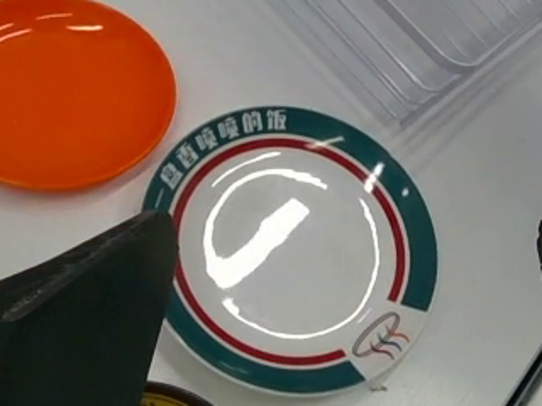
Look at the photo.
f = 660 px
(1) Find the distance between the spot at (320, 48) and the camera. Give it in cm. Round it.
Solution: The camera is separated from the spot at (320, 48) by 54 cm.
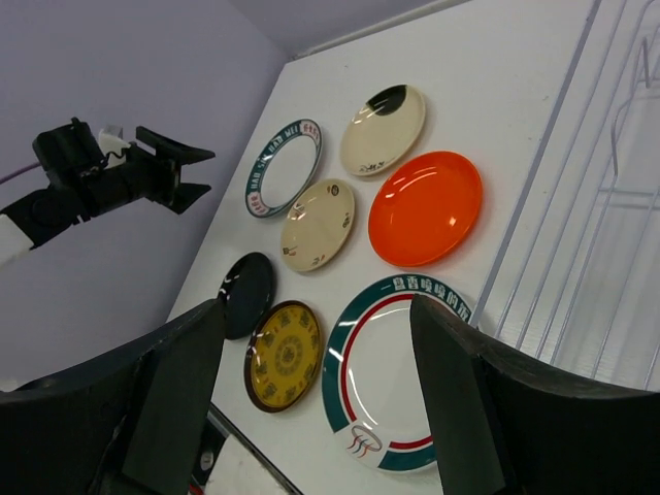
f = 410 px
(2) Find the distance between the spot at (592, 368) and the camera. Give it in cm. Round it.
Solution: The camera is separated from the spot at (592, 368) by 32 cm.
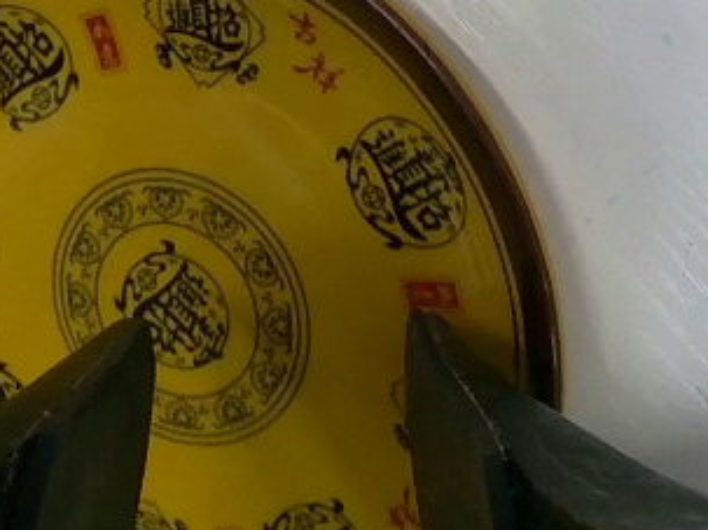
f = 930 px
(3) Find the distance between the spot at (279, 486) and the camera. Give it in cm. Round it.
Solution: The camera is separated from the spot at (279, 486) by 18 cm.
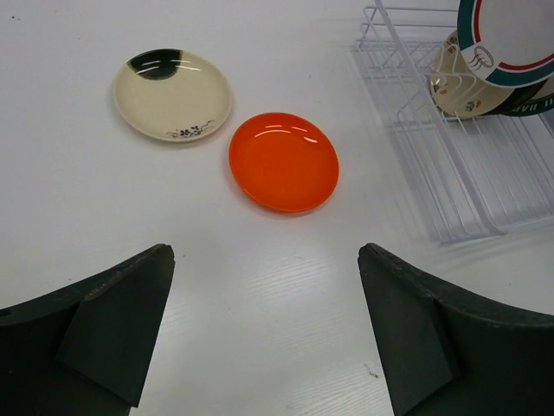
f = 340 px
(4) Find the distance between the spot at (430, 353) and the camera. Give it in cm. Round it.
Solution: The camera is separated from the spot at (430, 353) by 8 cm.
